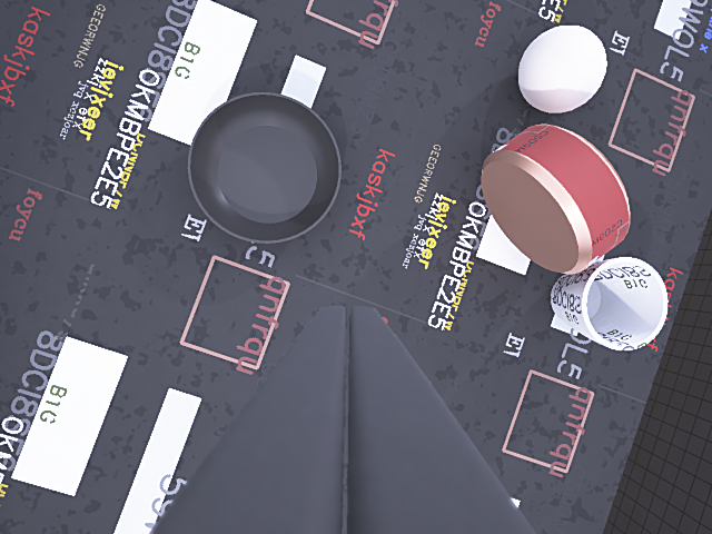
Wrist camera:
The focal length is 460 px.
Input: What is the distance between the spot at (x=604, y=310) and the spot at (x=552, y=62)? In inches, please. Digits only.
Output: 6.4
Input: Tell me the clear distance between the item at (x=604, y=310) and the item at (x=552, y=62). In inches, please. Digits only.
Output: 3.8
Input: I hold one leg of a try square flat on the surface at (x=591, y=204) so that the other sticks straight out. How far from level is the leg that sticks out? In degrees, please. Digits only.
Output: 83
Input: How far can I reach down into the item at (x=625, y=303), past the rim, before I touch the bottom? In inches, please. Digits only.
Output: 1.8
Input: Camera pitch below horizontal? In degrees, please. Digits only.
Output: 83
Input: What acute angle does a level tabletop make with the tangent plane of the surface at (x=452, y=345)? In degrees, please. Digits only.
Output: 0
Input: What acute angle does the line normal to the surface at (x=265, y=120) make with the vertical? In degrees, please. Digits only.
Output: 39
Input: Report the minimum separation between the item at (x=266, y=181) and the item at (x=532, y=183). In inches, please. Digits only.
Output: 3.3
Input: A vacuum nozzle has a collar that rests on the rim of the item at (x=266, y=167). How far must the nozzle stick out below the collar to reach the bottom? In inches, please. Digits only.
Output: 0.8
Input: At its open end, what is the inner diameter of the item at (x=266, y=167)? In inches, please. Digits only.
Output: 3.3
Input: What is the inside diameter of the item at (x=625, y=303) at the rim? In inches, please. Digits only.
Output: 1.9
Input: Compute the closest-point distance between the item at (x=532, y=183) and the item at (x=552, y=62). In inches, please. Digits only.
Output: 1.0
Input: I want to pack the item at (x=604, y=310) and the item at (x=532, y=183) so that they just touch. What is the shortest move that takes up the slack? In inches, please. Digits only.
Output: 0.2
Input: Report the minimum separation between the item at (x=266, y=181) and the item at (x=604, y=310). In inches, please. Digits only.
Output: 6.0
